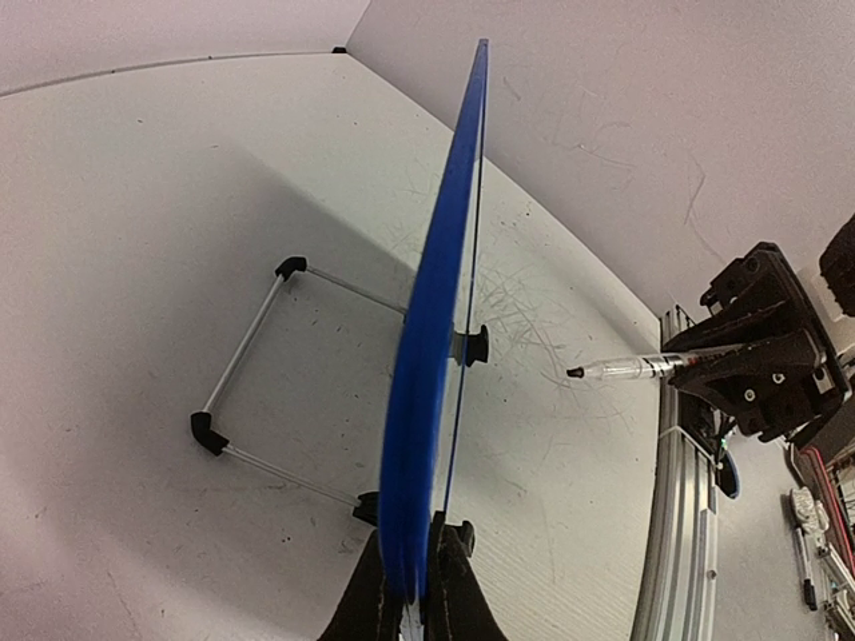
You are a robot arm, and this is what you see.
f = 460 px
What's the straight-line gap from fingertip to the board at (434, 334)?
Options: 11.9 cm | 3.1 cm | 6.1 cm

6.1 cm

